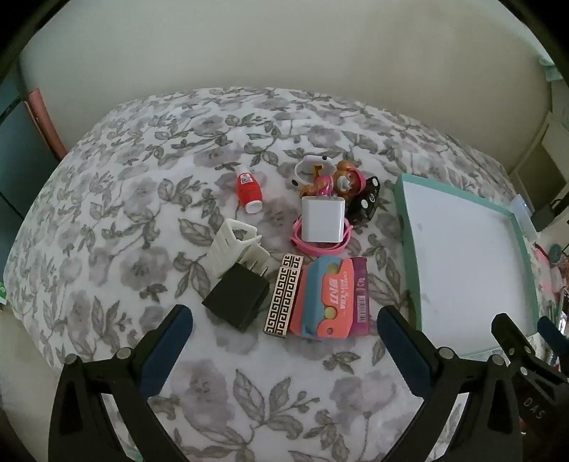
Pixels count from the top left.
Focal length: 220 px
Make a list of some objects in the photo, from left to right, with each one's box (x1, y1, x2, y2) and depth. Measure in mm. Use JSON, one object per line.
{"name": "black power adapter", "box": [202, 263, 269, 332], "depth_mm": 177}
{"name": "white plastic holder", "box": [207, 218, 262, 278], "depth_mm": 183}
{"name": "small red bottle", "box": [236, 164, 262, 214], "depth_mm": 241}
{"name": "black patterned rectangular box", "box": [264, 254, 303, 337], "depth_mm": 184}
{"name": "orange and blue box", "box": [290, 256, 354, 339], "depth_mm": 162}
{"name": "brown toy bear", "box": [300, 160, 365, 202], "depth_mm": 223}
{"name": "white charger", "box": [301, 196, 345, 243], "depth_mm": 202}
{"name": "purple packet", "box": [349, 257, 370, 336], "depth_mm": 181}

